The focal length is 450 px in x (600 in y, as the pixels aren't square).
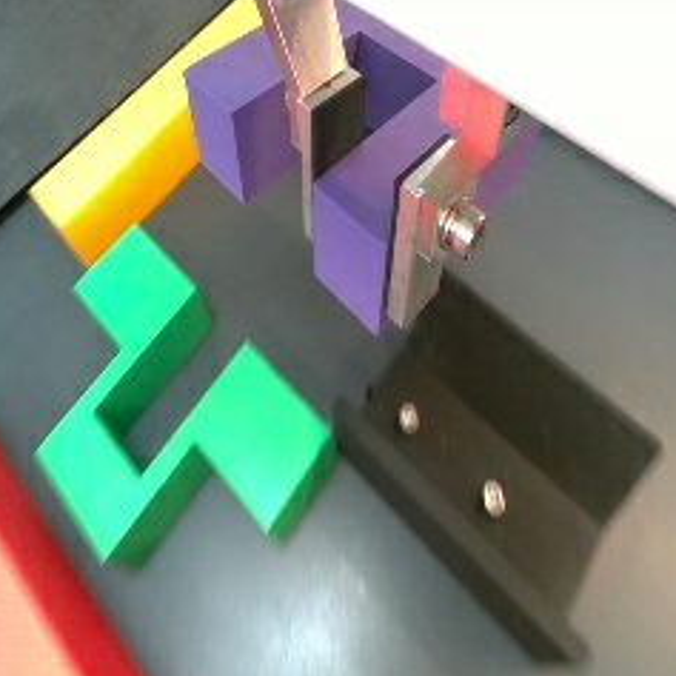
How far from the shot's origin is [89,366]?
0.272m

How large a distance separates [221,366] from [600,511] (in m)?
0.208

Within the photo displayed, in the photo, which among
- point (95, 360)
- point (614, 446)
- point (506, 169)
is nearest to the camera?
point (506, 169)

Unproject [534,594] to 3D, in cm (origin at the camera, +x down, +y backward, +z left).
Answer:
(7.2, -16.4, -7.3)

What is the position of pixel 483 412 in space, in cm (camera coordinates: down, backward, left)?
(2.9, -23.3, -7.6)

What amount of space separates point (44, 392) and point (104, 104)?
0.580ft

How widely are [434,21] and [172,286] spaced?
20.7cm

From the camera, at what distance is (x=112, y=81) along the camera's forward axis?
0.345 metres

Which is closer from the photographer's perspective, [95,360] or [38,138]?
[95,360]

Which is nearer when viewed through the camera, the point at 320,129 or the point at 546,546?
the point at 320,129

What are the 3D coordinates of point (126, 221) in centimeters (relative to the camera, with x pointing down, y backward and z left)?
(-5.9, -30.1, 14.3)

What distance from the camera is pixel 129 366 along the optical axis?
235 millimetres

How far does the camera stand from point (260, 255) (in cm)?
29.3

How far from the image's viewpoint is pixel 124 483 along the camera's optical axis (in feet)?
0.694

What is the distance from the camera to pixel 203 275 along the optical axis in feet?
0.954

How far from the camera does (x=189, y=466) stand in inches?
8.76

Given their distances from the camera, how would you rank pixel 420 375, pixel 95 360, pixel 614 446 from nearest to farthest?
pixel 614 446 → pixel 420 375 → pixel 95 360

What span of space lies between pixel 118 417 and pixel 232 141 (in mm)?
140

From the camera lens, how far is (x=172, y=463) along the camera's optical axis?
0.213m

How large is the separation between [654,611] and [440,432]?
0.372 feet

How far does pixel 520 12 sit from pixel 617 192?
10.90 inches

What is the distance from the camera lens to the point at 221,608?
0.216m

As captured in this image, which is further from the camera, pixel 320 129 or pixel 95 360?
pixel 95 360
